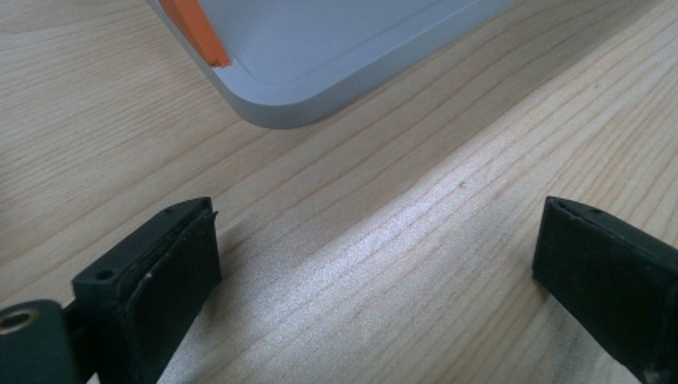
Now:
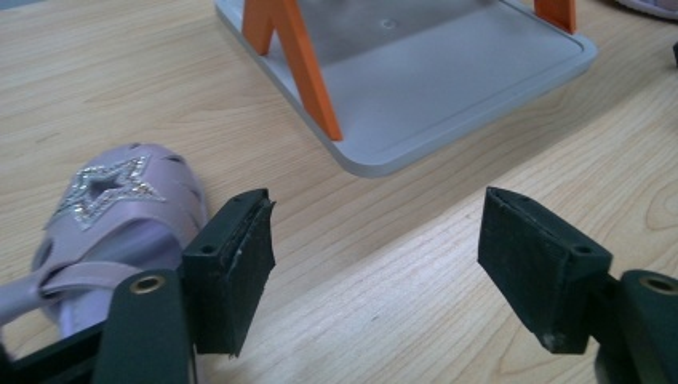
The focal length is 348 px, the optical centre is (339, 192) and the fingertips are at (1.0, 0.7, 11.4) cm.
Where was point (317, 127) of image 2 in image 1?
[190, 46]
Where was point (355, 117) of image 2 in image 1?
[258, 24]
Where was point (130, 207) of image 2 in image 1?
out of view
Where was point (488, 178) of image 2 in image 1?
[494, 112]
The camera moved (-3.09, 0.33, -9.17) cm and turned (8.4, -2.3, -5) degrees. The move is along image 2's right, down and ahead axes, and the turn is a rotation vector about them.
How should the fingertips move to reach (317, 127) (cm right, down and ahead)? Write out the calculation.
Same point in image 1: (190, 46)
Lens distortion: small
Without the rotation = (190, 46) rotated by (-8.4, 2.3, 5) degrees = (223, 94)
Disparity in x = 223 - 317 = -94 px
Pixels from centre = 223 - 339 = -116 px
Depth = (focal length * move right - pixels from centre * move ahead) / disparity = (348 * (-3.09) - (-116) * (-9.17)) / (-94) = (-1075.32 - 1063.72) / (-94) = -2139.04 / (-94) = 22.8 cm
Right of the camera = (x - centre x) * depth / focal length = (317 - 339) * 22.8 / 348 = -1.4 cm
Down from the camera = (y - centre y) * depth / focal length = (127 - 192) * 22.8 / 348 = -4.3 cm
From the fingertips = (right, down, depth) - fingertips = (-1.4, -4.3, 22.8) - (1.0, 0.7, 11.4) = (-2.4, -5.0, 11.4) cm
Between the fingers? no
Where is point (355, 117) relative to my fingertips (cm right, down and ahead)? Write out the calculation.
Same point in image 1: (258, 24)
Lens distortion: small
Without the rotation = (258, 24) rotated by (-8.4, 2.3, 5) degrees = (289, 79)
Disparity in x = 289 - 355 = -66 px
Pixels from centre = 289 - 339 = -50 px
Depth = (focal length * move right - pixels from centre * move ahead) / disparity = (348 * (-3.09) - (-50) * (-9.17)) / (-66) = (-1075.32 - 458.5) / (-66) = -1533.82 / (-66) = 23.2 cm
Right of the camera = (x - centre x) * depth / focal length = (355 - 339) * 23.2 / 348 = 1.1 cm
Down from the camera = (y - centre y) * depth / focal length = (117 - 192) * 23.2 / 348 = -5.0 cm
From the fingertips = (right, down, depth) - fingertips = (1.1, -5.0, 23.2) - (1.0, 0.7, 11.4) = (0.1, -5.7, 11.8) cm
Between the fingers? no
